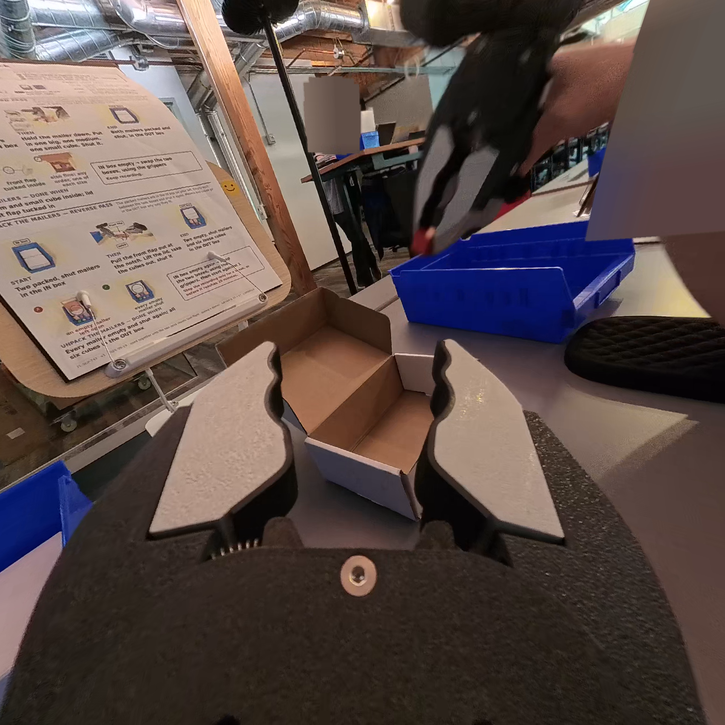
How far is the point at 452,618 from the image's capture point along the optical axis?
1.77 inches

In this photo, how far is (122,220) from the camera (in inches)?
14.77

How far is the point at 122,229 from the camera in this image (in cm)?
37.4

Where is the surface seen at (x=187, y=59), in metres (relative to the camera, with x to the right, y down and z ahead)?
(-1.864, -3.234, 3.246)

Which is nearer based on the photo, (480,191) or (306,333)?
(480,191)

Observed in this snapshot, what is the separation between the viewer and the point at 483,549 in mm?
64

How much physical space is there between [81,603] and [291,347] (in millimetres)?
324

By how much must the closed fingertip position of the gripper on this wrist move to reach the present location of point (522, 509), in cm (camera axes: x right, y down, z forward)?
(3.5, 3.9, -8.0)

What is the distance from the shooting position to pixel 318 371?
1.115 ft

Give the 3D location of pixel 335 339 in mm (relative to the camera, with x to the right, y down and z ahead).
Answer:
(-34, -29, 384)

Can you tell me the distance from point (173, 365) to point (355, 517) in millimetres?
3452

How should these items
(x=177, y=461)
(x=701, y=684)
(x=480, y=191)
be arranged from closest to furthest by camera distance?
1. (x=177, y=461)
2. (x=701, y=684)
3. (x=480, y=191)

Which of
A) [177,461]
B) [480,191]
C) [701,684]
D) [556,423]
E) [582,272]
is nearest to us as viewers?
[177,461]

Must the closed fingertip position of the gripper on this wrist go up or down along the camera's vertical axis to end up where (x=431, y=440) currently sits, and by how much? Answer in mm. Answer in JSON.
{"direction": "down", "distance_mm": 29}

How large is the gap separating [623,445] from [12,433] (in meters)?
3.517

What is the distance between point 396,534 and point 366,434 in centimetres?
11.8

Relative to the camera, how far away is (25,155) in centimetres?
33.5

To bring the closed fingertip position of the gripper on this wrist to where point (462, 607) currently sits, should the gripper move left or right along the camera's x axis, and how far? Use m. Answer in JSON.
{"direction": "right", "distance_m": 0.016}

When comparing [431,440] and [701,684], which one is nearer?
[431,440]

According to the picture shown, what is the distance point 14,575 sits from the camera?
0.741 feet

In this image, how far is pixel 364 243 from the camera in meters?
3.025

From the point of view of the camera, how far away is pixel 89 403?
290.5cm

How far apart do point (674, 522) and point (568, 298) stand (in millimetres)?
230

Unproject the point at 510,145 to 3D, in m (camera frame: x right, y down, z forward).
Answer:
(0.107, -0.158, 0.221)

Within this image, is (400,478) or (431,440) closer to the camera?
(431,440)

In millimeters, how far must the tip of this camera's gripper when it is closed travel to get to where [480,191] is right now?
189

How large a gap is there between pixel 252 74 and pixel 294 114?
12.832 ft
